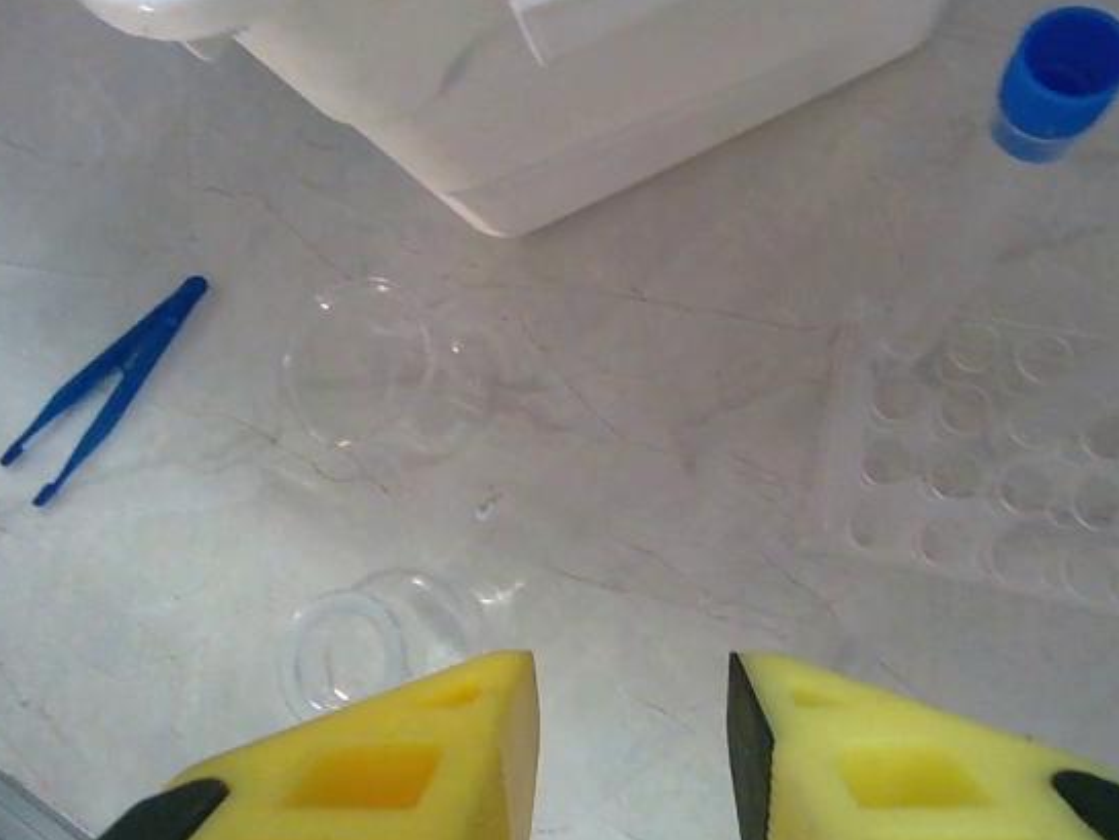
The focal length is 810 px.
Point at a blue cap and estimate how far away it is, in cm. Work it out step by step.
Position in the image: (1074, 58)
Edges: (1015, 52), (1102, 114)
Apparent size = √((1102 − 1015)² + (114 − 52)²) = 107 px
True size ≈ 1.5 cm
Depth = focal length × true size ÷ apparent size = 810 × 1.5 ÷ 107 = 11.4 cm
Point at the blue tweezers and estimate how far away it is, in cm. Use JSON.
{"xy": [134, 354], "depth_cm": 31.7}
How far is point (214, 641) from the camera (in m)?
0.29
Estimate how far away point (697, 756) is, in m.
0.25
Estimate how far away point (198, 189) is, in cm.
33.4
